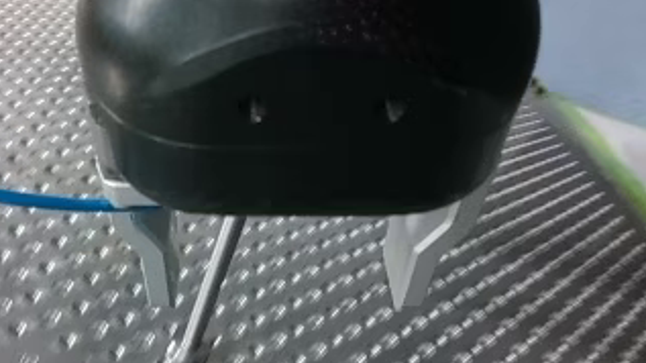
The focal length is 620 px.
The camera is 0.19 metres above the tabletop.
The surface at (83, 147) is 0.00 metres above the tabletop.
